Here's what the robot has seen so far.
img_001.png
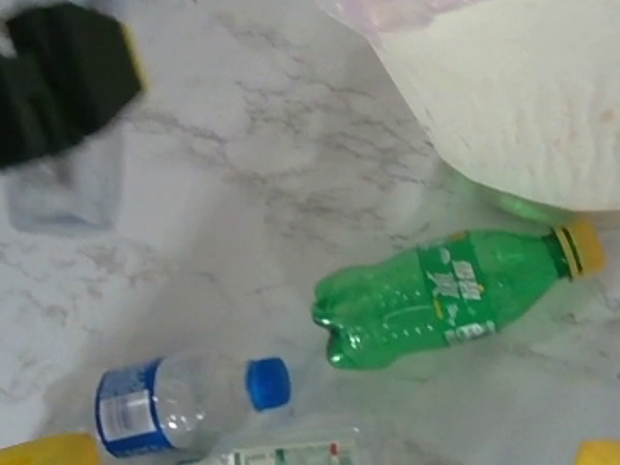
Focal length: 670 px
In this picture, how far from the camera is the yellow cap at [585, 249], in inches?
14.0
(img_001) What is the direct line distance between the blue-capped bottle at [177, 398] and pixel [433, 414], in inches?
5.9
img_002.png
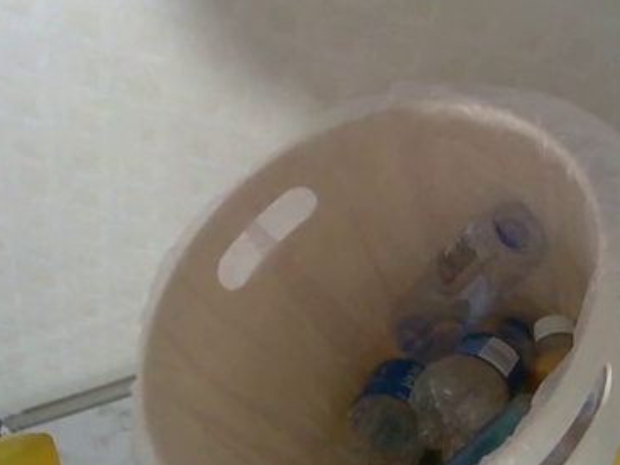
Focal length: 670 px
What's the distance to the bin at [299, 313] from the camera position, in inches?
19.5
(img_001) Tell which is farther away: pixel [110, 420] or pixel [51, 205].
pixel [110, 420]
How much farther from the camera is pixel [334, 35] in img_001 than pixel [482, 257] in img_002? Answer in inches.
4.5
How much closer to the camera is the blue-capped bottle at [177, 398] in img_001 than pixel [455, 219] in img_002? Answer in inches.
2.9
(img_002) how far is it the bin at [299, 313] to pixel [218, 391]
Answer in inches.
3.7
